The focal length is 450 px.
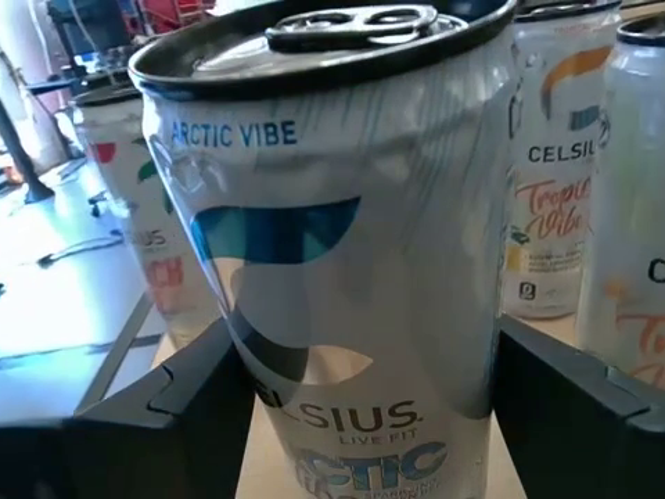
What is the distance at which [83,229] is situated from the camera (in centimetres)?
335.2

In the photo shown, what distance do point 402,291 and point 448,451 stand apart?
0.141 feet

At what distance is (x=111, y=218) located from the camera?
3.448 metres

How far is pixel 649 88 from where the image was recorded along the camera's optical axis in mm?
104

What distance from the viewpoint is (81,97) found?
0.583 feet

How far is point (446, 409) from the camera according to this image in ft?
0.269

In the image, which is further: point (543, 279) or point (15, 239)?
point (15, 239)

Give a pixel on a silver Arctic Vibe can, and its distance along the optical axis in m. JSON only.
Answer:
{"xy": [344, 236], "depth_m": 0.059}

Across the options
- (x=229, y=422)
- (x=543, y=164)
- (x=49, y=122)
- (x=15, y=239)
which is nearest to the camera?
(x=229, y=422)

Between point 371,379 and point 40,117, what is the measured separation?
545.2 centimetres

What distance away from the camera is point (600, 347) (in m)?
0.143

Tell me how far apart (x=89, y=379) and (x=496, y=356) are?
2.154 m

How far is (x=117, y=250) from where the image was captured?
294.7 cm

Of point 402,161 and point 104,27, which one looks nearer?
point 402,161

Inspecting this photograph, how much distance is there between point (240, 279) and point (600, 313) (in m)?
0.123

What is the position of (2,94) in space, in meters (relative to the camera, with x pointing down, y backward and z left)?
(-1.483, -4.299, 3.173)

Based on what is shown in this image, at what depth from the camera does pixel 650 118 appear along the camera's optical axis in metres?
0.105

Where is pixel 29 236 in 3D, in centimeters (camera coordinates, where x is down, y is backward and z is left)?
(-10.1, -343.1, 231.7)
